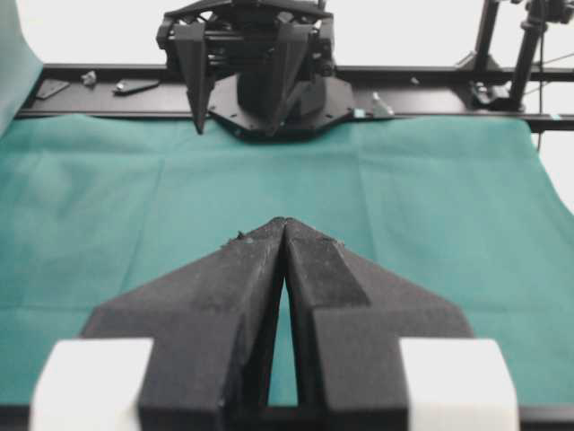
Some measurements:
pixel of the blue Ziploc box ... Can't see any blue Ziploc box.
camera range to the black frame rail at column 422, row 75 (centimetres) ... 82.4
